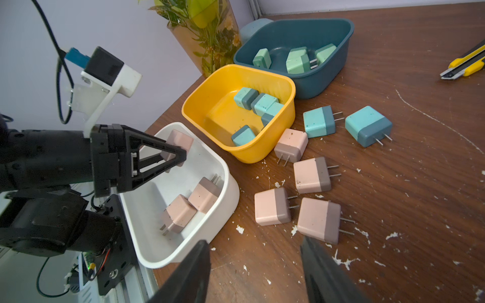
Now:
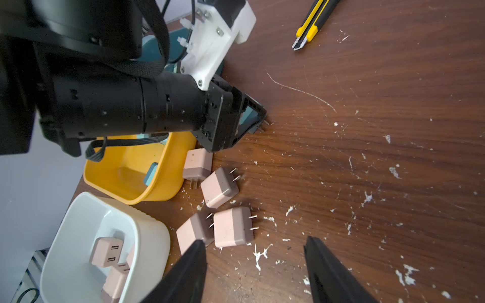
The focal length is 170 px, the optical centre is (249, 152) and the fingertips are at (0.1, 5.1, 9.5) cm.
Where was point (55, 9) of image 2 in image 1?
out of view
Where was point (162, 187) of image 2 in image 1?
[253, 150]
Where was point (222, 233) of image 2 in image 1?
[309, 219]
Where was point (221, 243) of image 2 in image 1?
[304, 229]
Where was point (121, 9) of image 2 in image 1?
out of view
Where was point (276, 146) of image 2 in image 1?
[390, 164]
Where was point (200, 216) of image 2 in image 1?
[286, 192]
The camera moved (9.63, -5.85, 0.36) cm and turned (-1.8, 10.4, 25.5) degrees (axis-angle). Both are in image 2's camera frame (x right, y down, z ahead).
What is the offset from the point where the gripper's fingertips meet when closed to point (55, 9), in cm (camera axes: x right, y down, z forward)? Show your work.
In image 1: out of view, so can't triangulate
Depth by eye: about 9.9 cm
Right of the camera: about -11.4 cm
Down from the camera: about -7.7 cm
Offset = (right, down, depth) - fingertips = (-11.4, -7.7, 9.9) - (0.1, 5.1, 9.5) = (-11.5, -12.8, 0.4) cm
Between the fingers? no
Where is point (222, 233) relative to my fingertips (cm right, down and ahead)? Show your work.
In image 1: (309, 219)
Lens distortion: small
Without the rotation = (309, 219) rotated by (1.8, -10.4, -25.5) degrees = (297, 186)
Disparity in x = 297 - 222 = 75 px
Pixels from centre = 297 - 249 = 48 px
Depth = (focal length * move right - pixels from centre * move ahead) / disparity = (170 * 9.63 - 48 * 0.36) / 75 = (1637.1 - 17.28) / 75 = 1619.82 / 75 = 21.6 cm
Right of the camera: about -3.5 cm
Down from the camera: about 9.6 cm
Offset = (right, down, depth) - fingertips = (-3.5, 9.6, 21.6) - (0.1, 5.1, 9.5) = (-3.6, 4.5, 12.1) cm
Between the fingers? no
